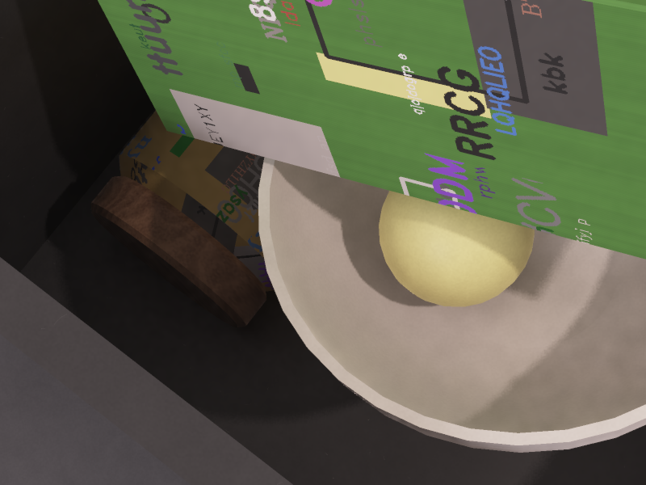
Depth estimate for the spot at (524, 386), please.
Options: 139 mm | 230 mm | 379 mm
379 mm
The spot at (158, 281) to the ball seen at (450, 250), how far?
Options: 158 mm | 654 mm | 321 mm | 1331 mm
158 mm
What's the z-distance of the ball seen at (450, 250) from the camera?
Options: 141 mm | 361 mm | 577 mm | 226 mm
361 mm
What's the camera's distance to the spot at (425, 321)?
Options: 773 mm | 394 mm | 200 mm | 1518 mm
394 mm
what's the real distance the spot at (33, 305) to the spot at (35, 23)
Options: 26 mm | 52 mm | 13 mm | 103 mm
103 mm
